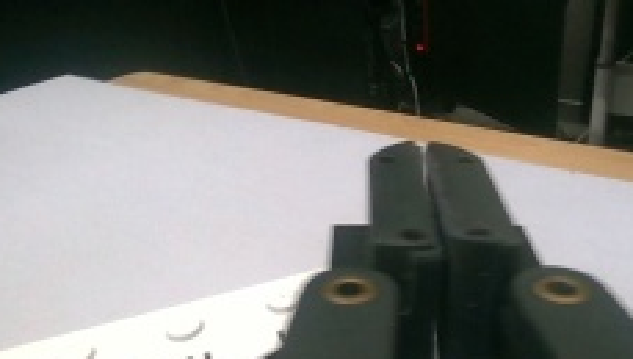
1 metre: is the spot at pixel (89, 216) farther than that from the camera? Write 1 for yes and 0 for no.
0
What's the distance from my viewpoint to the spot at pixel (308, 40), in meters?
1.84 metres
What's the depth to the spot at pixel (288, 26), in meters?
1.80 metres
farther from camera: the spot at pixel (463, 227) or the spot at pixel (523, 56)?
the spot at pixel (523, 56)
What distance is there between the spot at pixel (463, 227) and the spot at pixel (523, 56), in meters?
2.32 metres
So which is further, the spot at pixel (192, 186) or the spot at pixel (357, 92)?
the spot at pixel (357, 92)
Let me check the distance from the spot at pixel (89, 216) to the spot at pixel (308, 40). In meters, please.
1.50 metres
how far apart the spot at pixel (288, 26) and the spot at pixel (357, 92)
In meters, please.
0.31 metres
